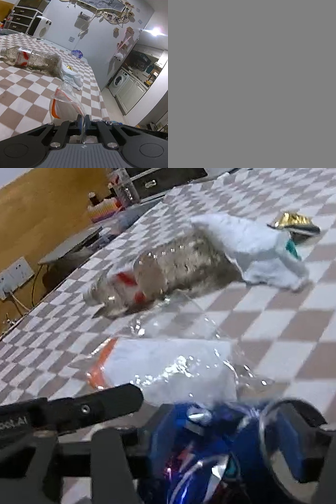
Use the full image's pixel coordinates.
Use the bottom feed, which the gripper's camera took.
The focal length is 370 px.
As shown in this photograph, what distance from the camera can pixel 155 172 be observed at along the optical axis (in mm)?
1168

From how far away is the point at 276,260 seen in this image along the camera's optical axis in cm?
37.6

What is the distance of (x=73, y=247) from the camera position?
3.879 feet

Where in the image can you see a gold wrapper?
(292, 223)

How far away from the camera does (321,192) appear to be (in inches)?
20.46

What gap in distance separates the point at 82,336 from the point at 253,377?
319 mm

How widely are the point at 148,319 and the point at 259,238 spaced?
0.556ft

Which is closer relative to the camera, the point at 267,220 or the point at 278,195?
the point at 267,220

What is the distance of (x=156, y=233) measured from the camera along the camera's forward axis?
797mm

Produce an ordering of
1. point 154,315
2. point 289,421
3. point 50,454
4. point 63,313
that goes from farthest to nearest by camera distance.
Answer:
point 63,313
point 154,315
point 289,421
point 50,454

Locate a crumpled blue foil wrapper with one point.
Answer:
(200, 456)

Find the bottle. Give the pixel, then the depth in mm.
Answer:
[161,276], 467 mm

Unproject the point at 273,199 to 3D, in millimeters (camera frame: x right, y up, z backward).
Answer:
(181, 242, -596)

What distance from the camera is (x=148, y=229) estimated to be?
2.837ft

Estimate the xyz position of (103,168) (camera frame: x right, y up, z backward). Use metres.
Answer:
(-0.315, 0.745, -1.519)

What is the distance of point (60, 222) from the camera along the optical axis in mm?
1423

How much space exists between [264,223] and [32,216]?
1.115 metres

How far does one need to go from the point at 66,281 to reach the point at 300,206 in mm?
543

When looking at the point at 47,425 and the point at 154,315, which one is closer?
the point at 47,425

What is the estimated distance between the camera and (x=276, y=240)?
37.3cm
